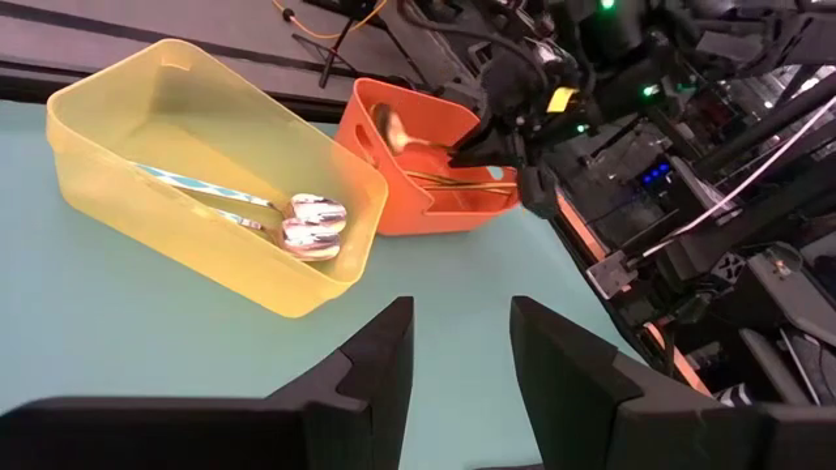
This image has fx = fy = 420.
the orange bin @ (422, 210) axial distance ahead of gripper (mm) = 253
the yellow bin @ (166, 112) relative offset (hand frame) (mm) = left: 204, up: 37, forward: 233
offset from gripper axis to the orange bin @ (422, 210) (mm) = left: 11, down: 46
